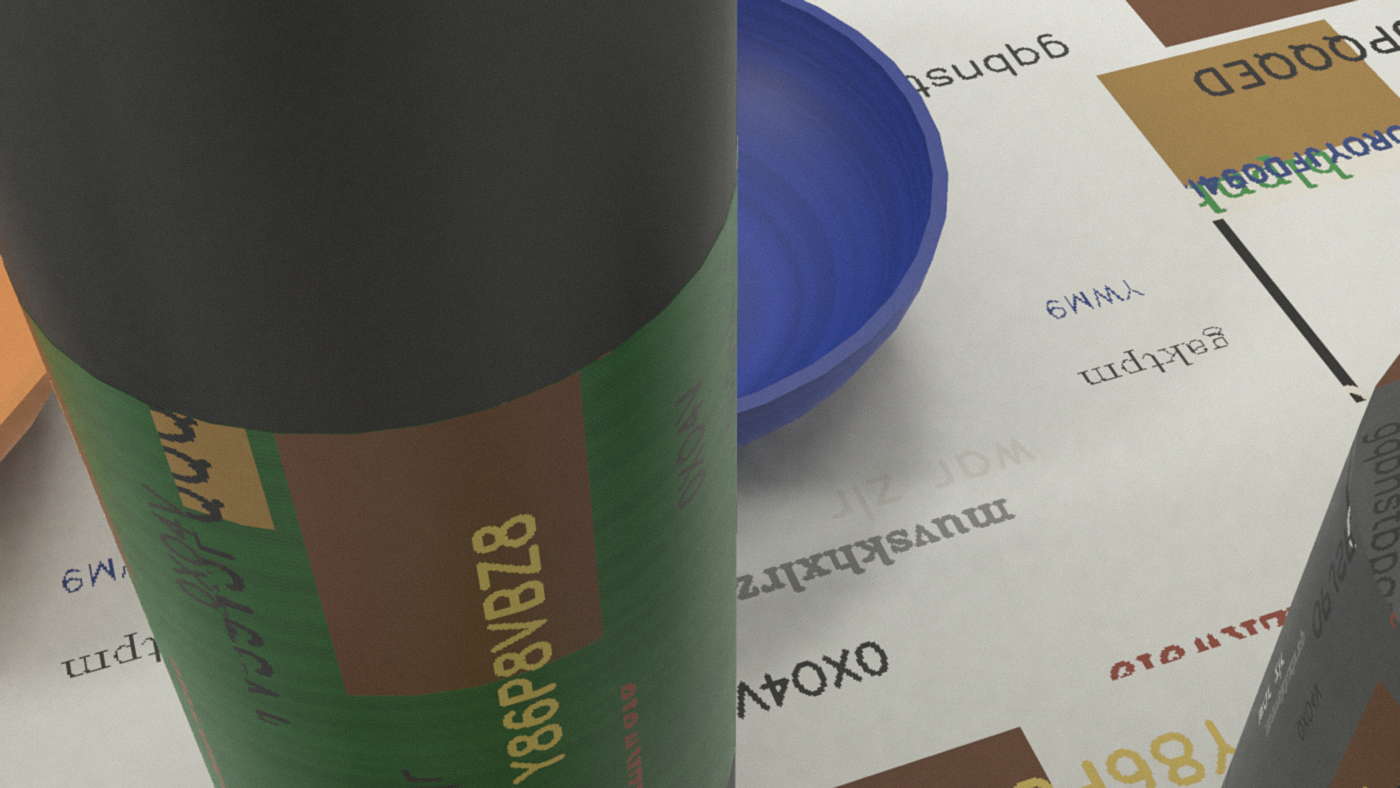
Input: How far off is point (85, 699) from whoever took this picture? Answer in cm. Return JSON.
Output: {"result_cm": 32.7}
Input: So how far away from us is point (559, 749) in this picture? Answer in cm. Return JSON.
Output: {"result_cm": 21.7}
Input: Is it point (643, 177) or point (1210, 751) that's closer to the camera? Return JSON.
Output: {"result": "point (643, 177)"}
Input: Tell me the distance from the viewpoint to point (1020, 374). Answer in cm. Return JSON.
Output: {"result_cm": 37.6}
